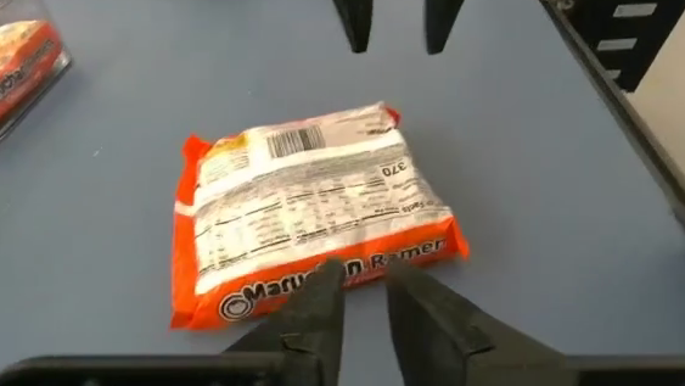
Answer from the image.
Give the 3D distance separating pixel (476, 284) and pixel (430, 201). Tell me briefly. From pixel (476, 284) to pixel (430, 201) it is 0.048 m.
Pixel (476, 284) is it farther from camera than pixel (582, 85)? no
Could you estimate how far pixel (517, 168) is from the camera? Tell me briefly. The camera is separated from pixel (517, 168) by 0.246 m.
Which is closer to the camera if you compare pixel (213, 264) and pixel (589, 56)? Tell me briefly. Measured from the camera, the closer of pixel (213, 264) and pixel (589, 56) is pixel (213, 264).
